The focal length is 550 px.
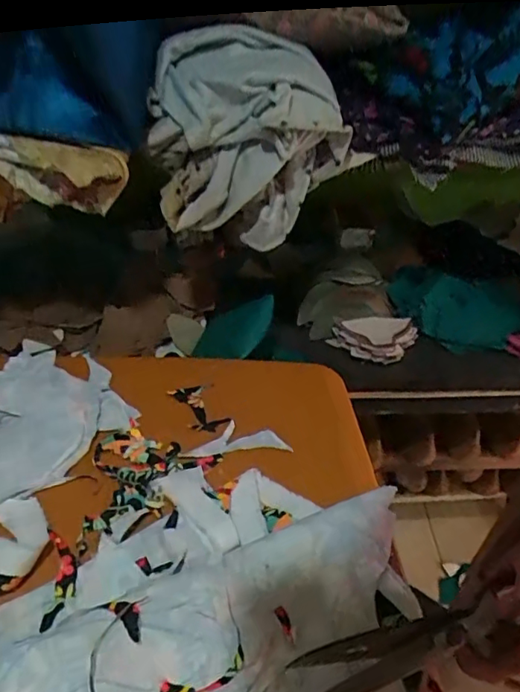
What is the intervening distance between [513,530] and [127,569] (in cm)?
24.0

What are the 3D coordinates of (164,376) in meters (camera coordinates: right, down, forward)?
(-0.090, 0.029, 0.517)

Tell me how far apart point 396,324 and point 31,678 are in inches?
21.12

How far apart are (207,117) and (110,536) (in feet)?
1.198

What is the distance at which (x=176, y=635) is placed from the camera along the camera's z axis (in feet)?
1.054

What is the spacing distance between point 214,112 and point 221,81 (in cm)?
2.6

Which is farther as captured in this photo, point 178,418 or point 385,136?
point 385,136

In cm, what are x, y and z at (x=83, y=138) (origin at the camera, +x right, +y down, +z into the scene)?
(-16.2, -19.1, 50.3)

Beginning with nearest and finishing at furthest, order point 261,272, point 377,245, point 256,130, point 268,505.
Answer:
1. point 268,505
2. point 256,130
3. point 261,272
4. point 377,245

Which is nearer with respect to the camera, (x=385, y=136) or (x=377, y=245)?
(x=385, y=136)

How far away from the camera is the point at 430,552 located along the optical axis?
1.137 meters

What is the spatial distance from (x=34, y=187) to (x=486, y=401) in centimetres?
57.6

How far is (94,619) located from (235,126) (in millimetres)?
410

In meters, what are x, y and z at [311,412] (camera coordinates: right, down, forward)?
(0.052, 0.068, 0.560)

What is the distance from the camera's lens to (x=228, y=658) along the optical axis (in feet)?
1.036

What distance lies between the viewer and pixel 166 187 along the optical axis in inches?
21.45

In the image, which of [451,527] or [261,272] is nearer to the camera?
[261,272]

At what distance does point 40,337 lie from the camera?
685 mm

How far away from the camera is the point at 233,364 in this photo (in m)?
0.544

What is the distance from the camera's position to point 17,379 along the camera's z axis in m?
0.501

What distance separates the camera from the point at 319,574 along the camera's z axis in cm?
34.7

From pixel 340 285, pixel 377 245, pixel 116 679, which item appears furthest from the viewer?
pixel 377 245

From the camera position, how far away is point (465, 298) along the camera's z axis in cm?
73.5
